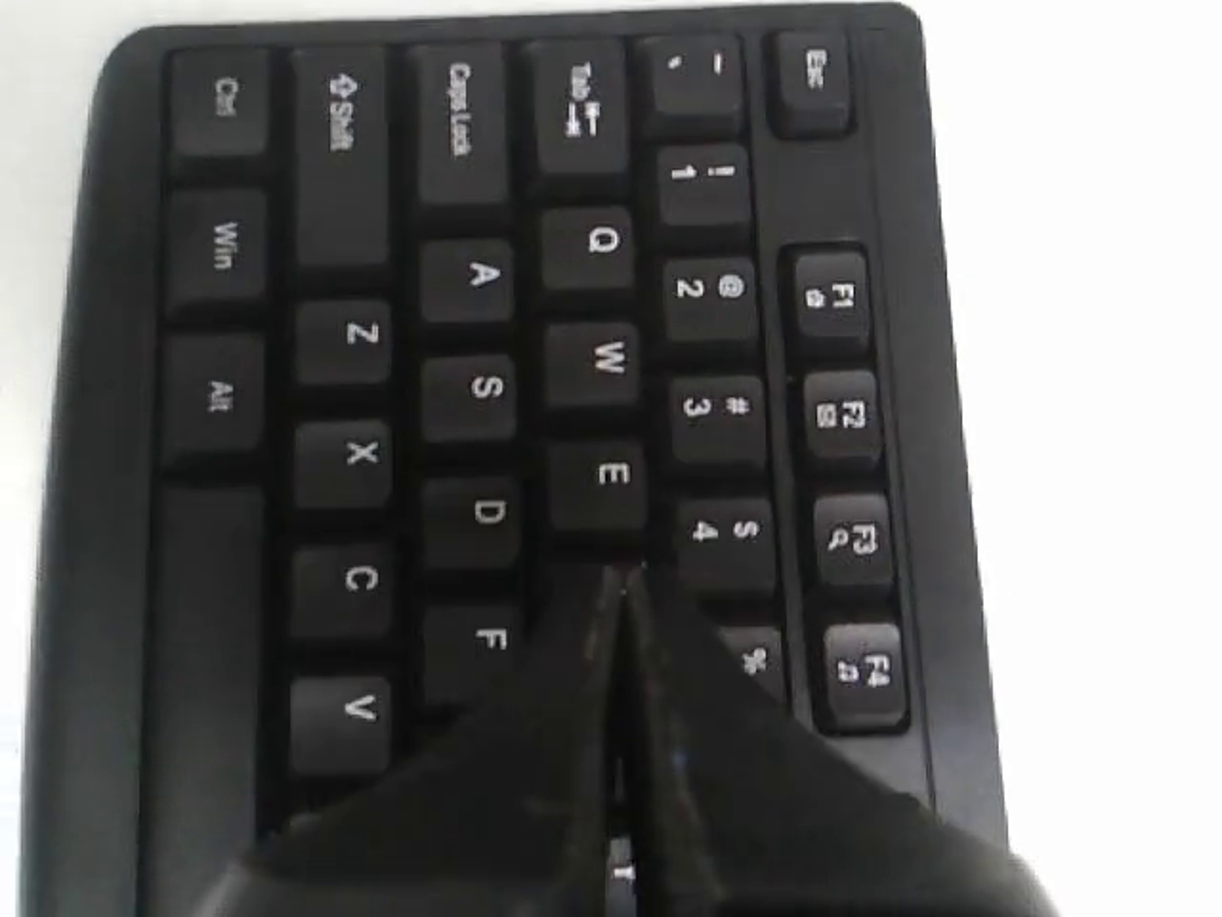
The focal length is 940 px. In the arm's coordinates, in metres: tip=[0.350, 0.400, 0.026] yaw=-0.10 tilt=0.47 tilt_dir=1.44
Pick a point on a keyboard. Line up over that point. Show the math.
Keyboard: pixel (455, 310)
Going straight down, the gripper lands at: (615, 663)
Gap right in the picture ≈ -0.025 m
Gap up in the picture ≈ 0.054 m
Picture right, in the arm's axes = (cos(yaw), sin(yaw)) = (cos(-0.10), sin(-0.10)) = (0.995, -0.100)
Picture up, in the arm's axes = (-sin(yaw), cos(yaw)) = (0.100, 0.995)
Move = gap right * picture right + gap up * picture up = -0.025 * (0.995, -0.100) + 0.054 * (0.100, 0.995) = (-0.019, 0.056) m
Goal = tip + move = (0.350, 0.400) + (-0.019, 0.056) = (0.331, 0.456) m
Distance to move = sqrt((-0.019)^2 + 0.056^2) = 0.059 m
Lined up before moving (within 0.02 m)? 0.059 >= 0.02, so no
